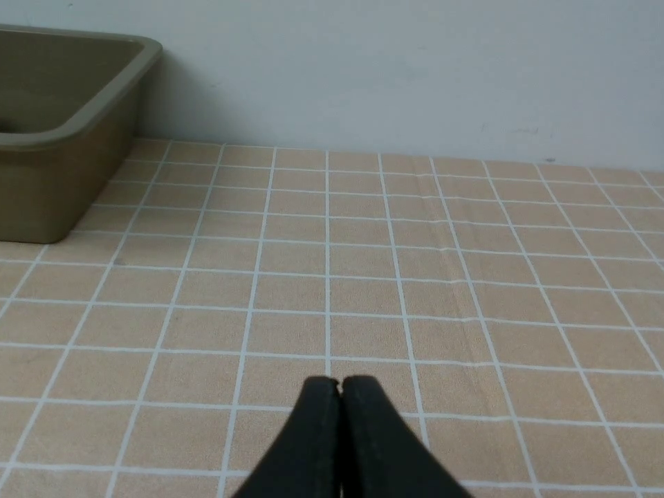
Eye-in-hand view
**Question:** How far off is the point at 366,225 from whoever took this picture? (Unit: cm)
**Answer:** 47.8 cm

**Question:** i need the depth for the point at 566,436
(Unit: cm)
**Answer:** 31.9 cm

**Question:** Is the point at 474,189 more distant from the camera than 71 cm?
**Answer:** nope

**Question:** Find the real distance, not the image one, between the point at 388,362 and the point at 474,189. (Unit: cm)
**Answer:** 23.6 cm

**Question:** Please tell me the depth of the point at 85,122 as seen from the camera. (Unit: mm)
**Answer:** 383 mm

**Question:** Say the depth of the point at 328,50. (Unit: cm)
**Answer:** 54.3 cm

